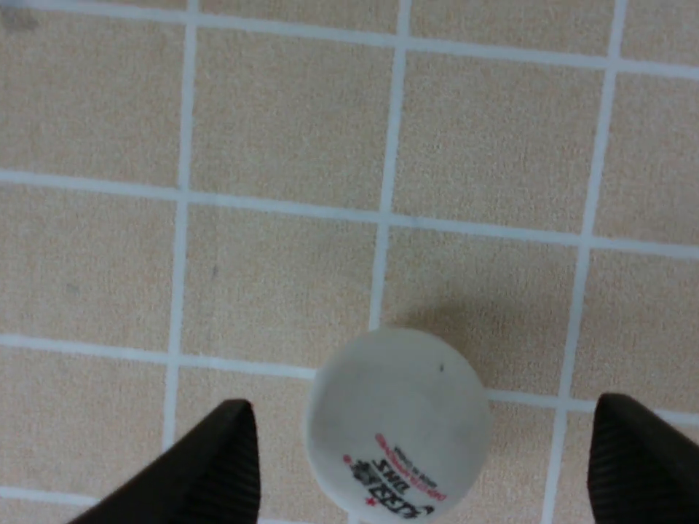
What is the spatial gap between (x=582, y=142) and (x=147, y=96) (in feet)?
0.333

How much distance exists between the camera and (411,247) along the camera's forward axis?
0.157 metres

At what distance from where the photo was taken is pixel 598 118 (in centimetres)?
14.9

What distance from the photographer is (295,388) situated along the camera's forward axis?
164 millimetres

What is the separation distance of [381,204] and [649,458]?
0.282ft

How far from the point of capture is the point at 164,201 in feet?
0.530

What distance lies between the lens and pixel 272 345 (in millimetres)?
163

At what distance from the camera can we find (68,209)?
0.538 ft

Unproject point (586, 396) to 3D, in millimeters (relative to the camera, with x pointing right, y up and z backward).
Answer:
(58, -33, -157)

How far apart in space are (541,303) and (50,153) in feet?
0.399

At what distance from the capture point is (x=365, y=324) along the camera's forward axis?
16.0cm

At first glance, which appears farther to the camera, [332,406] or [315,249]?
[315,249]

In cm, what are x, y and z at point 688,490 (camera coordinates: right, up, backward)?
(4.2, -2.8, -7.9)

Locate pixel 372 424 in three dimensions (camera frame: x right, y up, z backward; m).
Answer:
(0.004, -0.030, -0.123)

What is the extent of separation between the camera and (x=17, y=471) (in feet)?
0.570

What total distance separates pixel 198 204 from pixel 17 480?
85mm

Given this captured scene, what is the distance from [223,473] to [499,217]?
0.087 meters

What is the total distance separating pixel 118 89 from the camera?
0.159 metres

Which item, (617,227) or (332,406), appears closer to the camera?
(332,406)

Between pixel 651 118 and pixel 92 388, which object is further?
pixel 92 388
